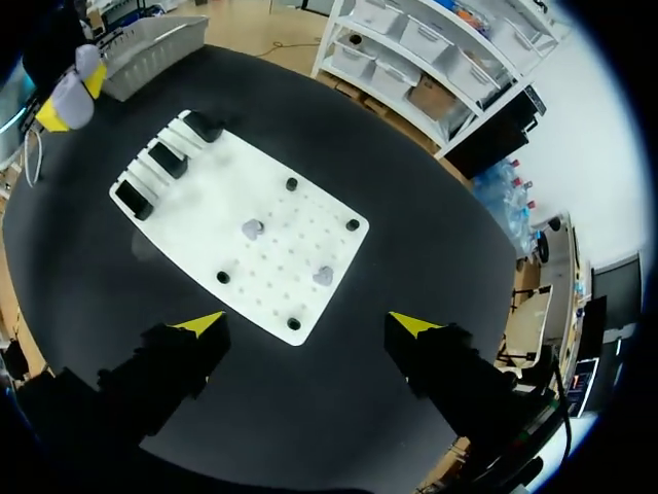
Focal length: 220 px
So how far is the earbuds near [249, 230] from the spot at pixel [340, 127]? Around 207 millimeters
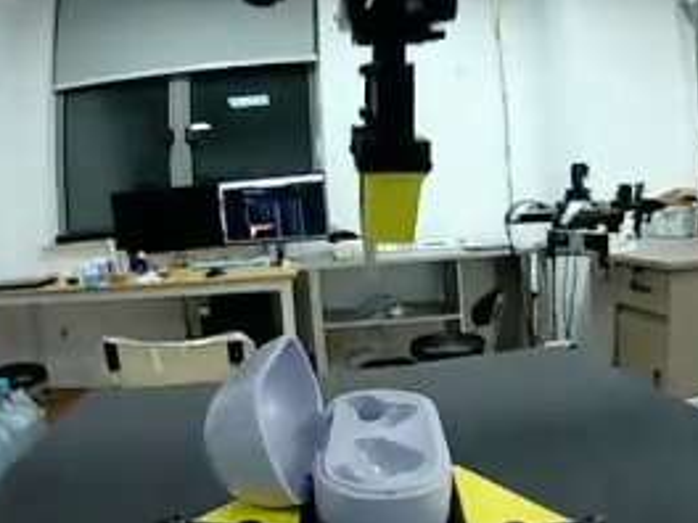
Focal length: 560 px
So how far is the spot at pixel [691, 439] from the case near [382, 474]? Around 434 millimeters
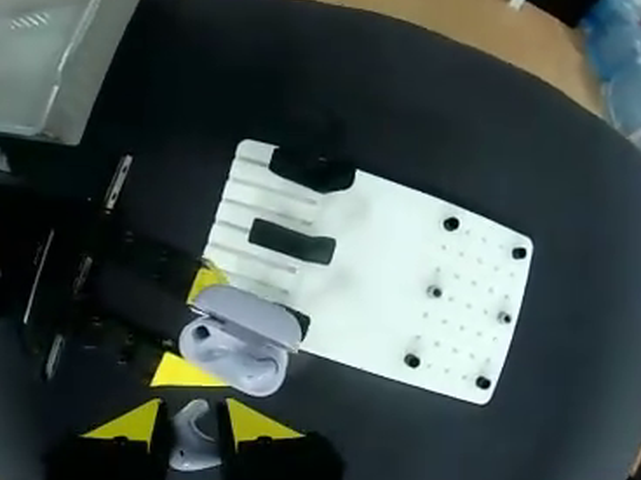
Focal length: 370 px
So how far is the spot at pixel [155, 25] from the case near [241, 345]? Around 368 millimeters
